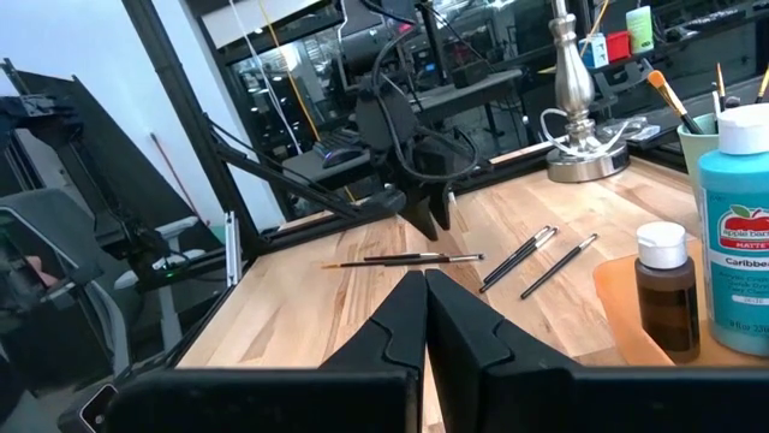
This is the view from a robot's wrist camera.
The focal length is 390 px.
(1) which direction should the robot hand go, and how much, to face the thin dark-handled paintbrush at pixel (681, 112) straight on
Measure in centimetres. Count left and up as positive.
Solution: -28.8, 1.6
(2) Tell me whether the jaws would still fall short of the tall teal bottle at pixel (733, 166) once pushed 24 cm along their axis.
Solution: No
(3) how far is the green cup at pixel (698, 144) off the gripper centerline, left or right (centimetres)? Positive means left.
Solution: -27.8
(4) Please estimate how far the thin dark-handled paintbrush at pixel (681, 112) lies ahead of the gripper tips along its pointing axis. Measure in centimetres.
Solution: 31.8
